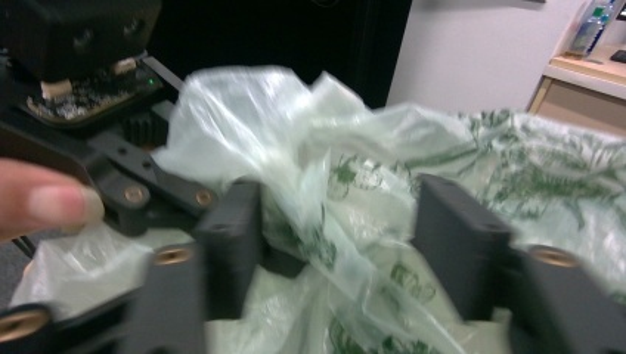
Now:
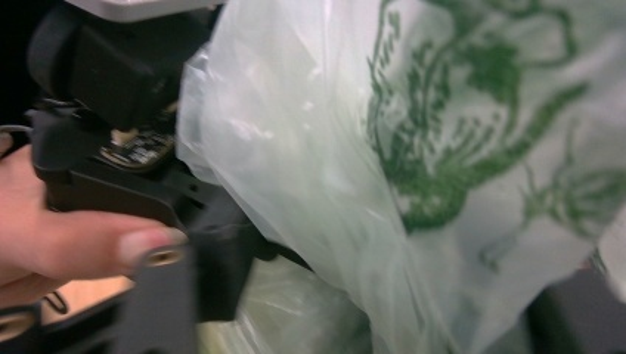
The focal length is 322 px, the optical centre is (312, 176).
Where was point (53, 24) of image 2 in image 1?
out of view
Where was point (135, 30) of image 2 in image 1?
out of view
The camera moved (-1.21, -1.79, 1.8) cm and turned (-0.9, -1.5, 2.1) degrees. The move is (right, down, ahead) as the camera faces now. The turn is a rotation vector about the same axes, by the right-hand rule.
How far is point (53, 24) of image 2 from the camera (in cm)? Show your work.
Same point in image 1: out of view, so can't triangulate
Estimated depth ≈ 8.4 cm
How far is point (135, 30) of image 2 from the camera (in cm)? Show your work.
Same point in image 1: out of view, so can't triangulate
Estimated depth ≈ 9.1 cm
